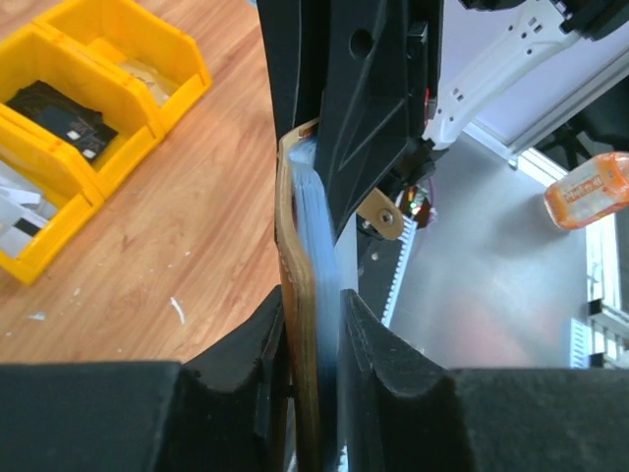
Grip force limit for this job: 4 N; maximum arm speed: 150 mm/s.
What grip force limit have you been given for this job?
My grip force limit for this job is 4 N.
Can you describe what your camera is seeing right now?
I see a gripper holding a thin item with tan and pale blue sides, with open storage bins on a wooden surface to the left and a grey surface with an orange-and-white package and robotic equipment to the right.
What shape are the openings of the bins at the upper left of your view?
The bins have roughly rectangular openings.
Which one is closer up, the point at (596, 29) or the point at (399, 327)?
It's the point at (596, 29).
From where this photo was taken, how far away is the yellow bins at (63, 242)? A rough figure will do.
Maybe 441 millimeters.
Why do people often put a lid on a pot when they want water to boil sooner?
A lid traps heat and steam, so the water heats up faster.
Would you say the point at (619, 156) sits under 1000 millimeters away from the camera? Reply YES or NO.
YES
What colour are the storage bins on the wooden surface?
The storage bins are yellow.
